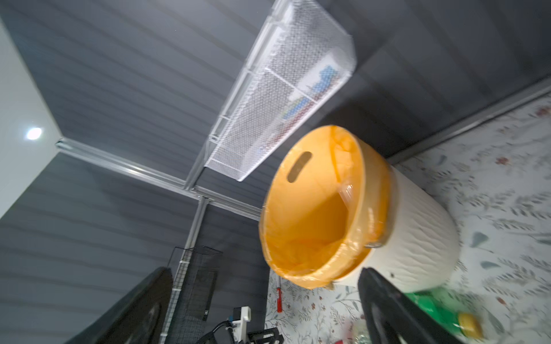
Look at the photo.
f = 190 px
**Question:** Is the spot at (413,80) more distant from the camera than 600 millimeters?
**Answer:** Nope

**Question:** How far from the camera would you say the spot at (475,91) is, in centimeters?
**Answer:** 39.5 centimeters

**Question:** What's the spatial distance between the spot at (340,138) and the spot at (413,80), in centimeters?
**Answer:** 21.3 centimeters

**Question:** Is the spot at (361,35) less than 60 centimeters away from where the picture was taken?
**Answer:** Yep

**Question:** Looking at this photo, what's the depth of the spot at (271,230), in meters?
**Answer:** 0.429 meters

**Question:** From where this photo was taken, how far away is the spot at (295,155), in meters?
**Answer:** 0.453 meters

